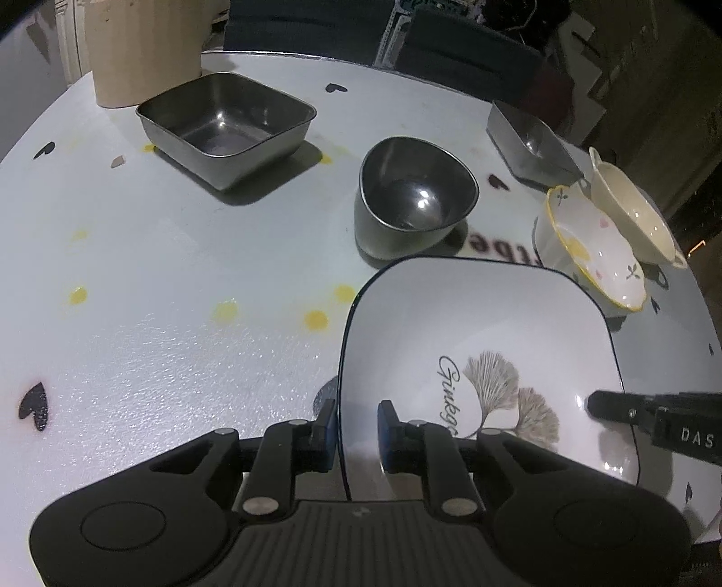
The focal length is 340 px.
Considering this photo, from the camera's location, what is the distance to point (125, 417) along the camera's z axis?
0.490ft

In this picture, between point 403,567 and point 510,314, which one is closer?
point 403,567

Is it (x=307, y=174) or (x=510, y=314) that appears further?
(x=307, y=174)

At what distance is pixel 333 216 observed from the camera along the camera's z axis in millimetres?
242

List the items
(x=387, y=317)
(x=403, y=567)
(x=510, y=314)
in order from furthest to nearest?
(x=510, y=314), (x=387, y=317), (x=403, y=567)

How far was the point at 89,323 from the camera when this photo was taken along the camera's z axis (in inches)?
6.42

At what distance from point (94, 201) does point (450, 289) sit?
27.8 centimetres

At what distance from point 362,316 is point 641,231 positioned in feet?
1.214

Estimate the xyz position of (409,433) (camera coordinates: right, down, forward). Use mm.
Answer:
(16, 32, 104)

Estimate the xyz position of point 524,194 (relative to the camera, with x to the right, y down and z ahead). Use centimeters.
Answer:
(18.8, -15.6, 33.1)

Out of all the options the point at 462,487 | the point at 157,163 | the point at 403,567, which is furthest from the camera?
the point at 157,163

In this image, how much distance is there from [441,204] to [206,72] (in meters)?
0.365

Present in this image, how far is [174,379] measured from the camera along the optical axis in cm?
16.7

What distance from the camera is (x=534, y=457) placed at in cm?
7.6

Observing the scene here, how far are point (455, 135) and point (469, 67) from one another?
545mm

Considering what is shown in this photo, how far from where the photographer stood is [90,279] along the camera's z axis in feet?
0.572

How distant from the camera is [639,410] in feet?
0.426

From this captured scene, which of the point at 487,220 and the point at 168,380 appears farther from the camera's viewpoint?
the point at 487,220

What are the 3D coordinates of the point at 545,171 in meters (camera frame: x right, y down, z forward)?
(0.215, -0.185, 0.317)

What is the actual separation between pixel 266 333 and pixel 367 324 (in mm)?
76

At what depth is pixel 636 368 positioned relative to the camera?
266 millimetres

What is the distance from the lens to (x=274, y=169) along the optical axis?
0.251 metres

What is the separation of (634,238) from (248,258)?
412 mm
